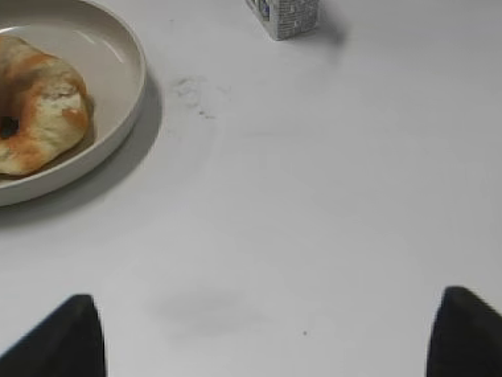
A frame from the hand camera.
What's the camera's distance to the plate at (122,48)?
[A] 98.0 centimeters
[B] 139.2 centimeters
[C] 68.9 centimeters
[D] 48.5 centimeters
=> [D]
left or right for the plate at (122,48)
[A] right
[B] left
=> [B]
